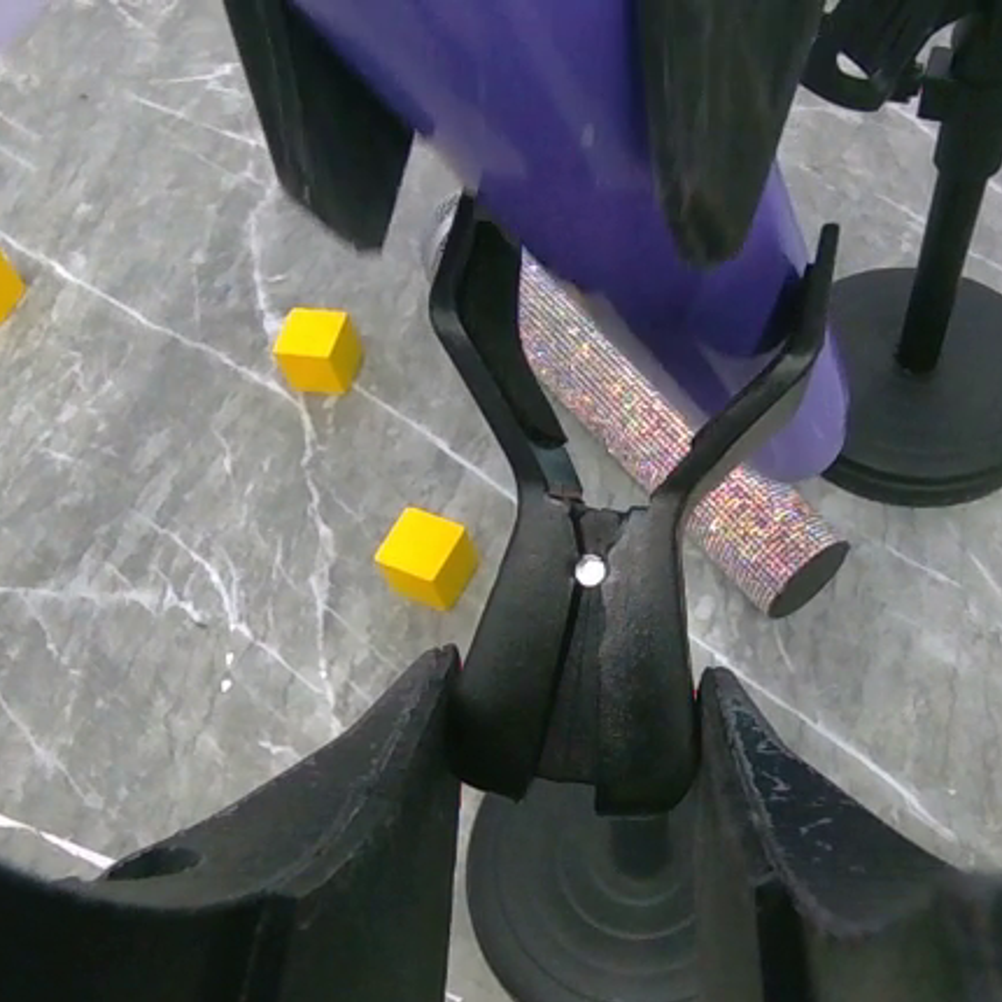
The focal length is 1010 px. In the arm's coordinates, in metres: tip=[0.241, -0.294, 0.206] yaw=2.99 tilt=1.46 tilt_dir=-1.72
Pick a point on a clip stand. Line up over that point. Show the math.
Clip stand: pixel (949, 367)
Going straight down, the gripper lands at: (587, 683)
Error right in the picture: about 0.120 m
Error up in the picture: about 0.218 m
Picture right, in the arm's axes = (cos(yaw), sin(yaw)) = (cos(2.99), sin(2.99)) = (-0.989, 0.151)
Picture up, in the arm's axes = (-sin(yaw), cos(yaw)) = (-0.151, -0.989)
Move = error right * picture right + error up * picture up = 0.120 * (-0.989, 0.151) + 0.218 * (-0.151, -0.989) = (-0.152, -0.197) m
Target = tip + move = (0.241, -0.294) + (-0.152, -0.197) = (0.089, -0.491) m
Length of the move = sqrt((-0.152)^2 + (-0.197)^2) = 0.249 m
Lined up already (within 0.02 m)? 0.249 >= 0.02, so no
